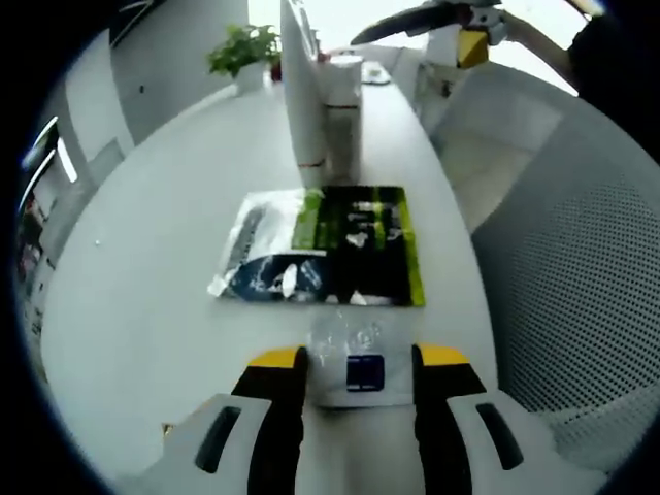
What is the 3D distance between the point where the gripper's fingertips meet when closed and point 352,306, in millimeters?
23

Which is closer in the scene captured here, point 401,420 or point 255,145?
point 401,420

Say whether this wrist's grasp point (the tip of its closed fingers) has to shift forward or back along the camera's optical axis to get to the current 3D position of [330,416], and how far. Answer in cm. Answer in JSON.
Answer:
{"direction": "back", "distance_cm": 2.5}

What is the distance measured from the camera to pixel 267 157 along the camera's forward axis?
25.7cm

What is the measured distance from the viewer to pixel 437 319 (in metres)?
0.13

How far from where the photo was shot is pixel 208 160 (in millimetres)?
277

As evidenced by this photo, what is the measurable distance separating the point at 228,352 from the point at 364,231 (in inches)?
5.36

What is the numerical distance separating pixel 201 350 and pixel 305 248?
0.371ft

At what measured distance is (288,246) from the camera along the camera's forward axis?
0.17 metres

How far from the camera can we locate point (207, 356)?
11.7 centimetres

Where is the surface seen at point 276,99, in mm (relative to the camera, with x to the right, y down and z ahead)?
(-204, -424, 465)

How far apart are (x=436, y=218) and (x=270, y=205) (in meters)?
0.15

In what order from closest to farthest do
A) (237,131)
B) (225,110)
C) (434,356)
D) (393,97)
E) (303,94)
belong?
(434,356) → (303,94) → (237,131) → (393,97) → (225,110)

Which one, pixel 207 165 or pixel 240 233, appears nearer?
pixel 240 233

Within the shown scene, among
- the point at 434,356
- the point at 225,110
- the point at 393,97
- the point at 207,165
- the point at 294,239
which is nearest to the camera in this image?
the point at 434,356

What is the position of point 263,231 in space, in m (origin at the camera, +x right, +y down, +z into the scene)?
(-0.075, -0.019, 0.176)

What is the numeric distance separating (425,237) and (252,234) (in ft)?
0.48

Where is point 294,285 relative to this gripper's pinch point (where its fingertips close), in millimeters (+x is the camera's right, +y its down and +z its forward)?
(-37, -29, 23)

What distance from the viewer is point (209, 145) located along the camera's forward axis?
316mm

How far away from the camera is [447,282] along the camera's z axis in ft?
0.48

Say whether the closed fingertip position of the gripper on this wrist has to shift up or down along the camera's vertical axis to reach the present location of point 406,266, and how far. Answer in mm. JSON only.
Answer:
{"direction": "up", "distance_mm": 41}

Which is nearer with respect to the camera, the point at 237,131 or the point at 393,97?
the point at 237,131

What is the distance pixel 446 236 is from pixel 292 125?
156 mm

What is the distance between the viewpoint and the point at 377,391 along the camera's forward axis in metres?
0.11

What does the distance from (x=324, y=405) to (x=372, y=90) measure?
0.65m

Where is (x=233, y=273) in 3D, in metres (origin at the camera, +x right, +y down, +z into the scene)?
(-0.092, 0.015, 0.153)

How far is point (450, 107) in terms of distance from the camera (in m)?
0.25
